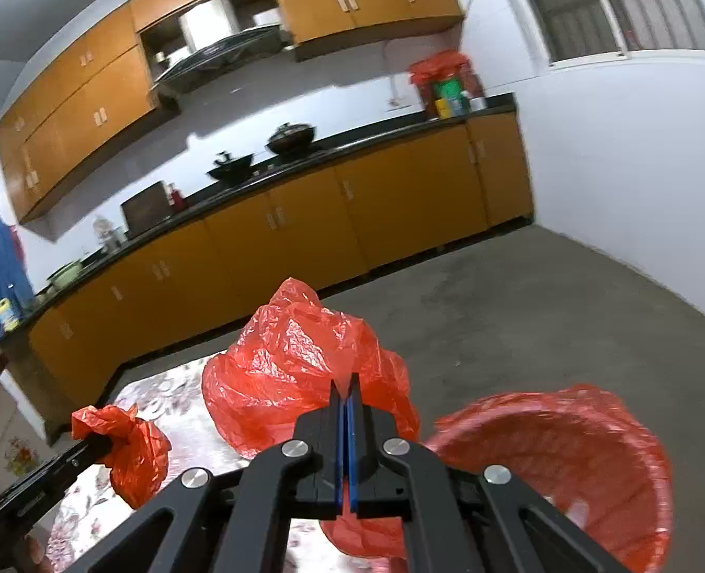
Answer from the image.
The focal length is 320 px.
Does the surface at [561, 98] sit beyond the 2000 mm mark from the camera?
No.
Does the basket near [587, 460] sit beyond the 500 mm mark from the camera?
No.
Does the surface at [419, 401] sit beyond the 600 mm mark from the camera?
Yes.
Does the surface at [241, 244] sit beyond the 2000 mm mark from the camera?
No.
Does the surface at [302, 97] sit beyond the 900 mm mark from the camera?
Yes.
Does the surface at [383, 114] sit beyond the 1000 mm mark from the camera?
Yes.
